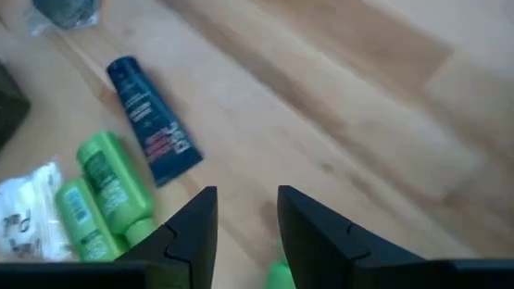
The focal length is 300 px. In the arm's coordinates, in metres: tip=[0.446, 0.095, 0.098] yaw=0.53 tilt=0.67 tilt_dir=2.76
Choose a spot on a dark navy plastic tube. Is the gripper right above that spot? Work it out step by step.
Dark navy plastic tube: at (153, 118)
Where the gripper would land: (305, 193)
Offset right in the image: about -0.108 m
Offset up in the image: about 0.057 m
Image right, in the arm's axes = (cos(yaw), sin(yaw)) = (cos(0.53), sin(0.53)) = (0.863, 0.506)
Image up, in the arm's axes = (-sin(yaw), cos(yaw)) = (-0.506, 0.863)
Move = offset right * image right + offset up * image up = -0.108 * (0.863, 0.506) + 0.057 * (-0.506, 0.863) = (-0.122, -0.005) m
Goal = tip + move = (0.446, 0.095) + (-0.122, -0.005) = (0.324, 0.090) m
Length of the move = sqrt((-0.122)^2 + (-0.005)^2) = 0.122 m
Lined up (within 0.02 m)? 0.122 >= 0.02, so no
